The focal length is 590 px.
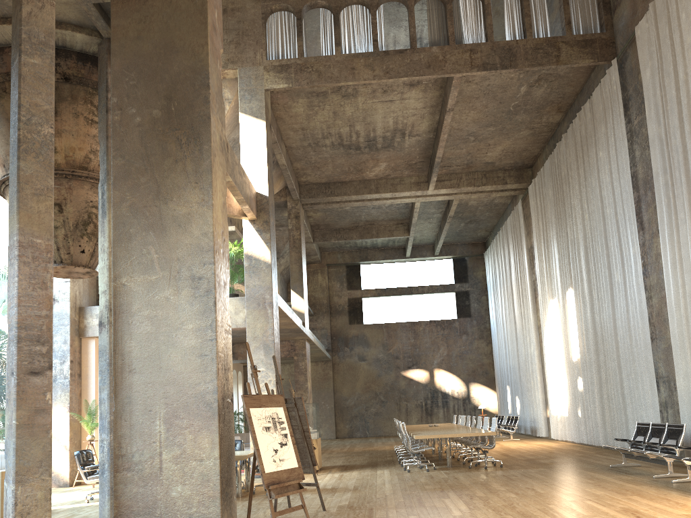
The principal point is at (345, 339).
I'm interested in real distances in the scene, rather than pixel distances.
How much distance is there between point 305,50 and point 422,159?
6.42 metres

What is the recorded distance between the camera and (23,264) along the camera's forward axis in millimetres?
5492

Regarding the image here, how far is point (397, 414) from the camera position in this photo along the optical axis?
95.9 feet

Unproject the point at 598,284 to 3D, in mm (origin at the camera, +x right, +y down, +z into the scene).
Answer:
(6257, -1342, 14682)

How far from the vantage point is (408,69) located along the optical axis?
1354 cm

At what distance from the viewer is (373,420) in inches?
1152

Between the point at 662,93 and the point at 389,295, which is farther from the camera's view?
the point at 389,295

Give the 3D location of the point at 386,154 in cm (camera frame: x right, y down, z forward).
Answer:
(130, -588, 1889)

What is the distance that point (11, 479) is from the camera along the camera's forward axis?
5232 mm

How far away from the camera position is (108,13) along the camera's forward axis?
7464 millimetres

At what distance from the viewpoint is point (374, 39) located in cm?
1367

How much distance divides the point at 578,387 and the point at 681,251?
664cm

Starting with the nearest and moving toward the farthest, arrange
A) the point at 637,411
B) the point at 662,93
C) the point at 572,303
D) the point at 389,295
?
the point at 662,93 < the point at 637,411 < the point at 572,303 < the point at 389,295

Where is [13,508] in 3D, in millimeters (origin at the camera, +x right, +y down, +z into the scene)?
(-2906, 1488, 5196)

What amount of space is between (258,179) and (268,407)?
848 cm

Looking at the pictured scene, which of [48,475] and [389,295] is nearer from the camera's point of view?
[48,475]

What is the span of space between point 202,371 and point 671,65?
1007cm

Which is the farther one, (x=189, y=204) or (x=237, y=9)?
(x=237, y=9)

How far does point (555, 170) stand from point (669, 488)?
1168 cm

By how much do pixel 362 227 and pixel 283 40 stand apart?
1250 centimetres

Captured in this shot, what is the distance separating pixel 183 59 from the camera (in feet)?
21.1

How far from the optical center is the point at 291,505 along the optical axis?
27.3ft

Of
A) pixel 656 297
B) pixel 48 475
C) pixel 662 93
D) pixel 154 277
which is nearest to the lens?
pixel 48 475
